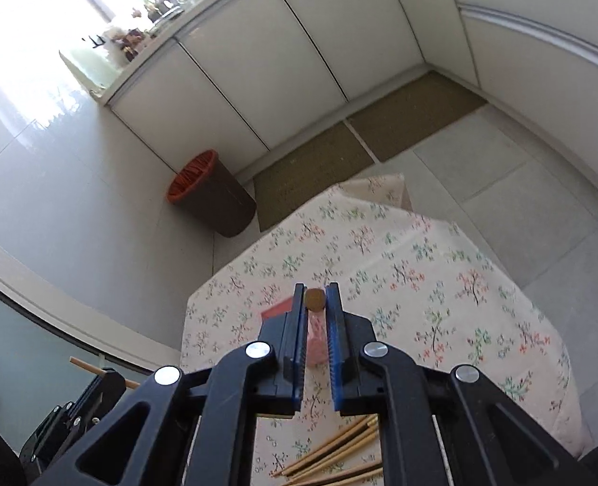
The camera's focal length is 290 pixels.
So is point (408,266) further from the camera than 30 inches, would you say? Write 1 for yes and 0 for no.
0

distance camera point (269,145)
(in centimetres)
123.9 centimetres or so.

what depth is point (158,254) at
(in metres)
0.924 metres or so.

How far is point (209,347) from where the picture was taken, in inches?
That's 22.8 inches.

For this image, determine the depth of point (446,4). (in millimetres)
580 millimetres, roughly.

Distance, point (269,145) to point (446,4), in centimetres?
They're about 92.0 centimetres apart.

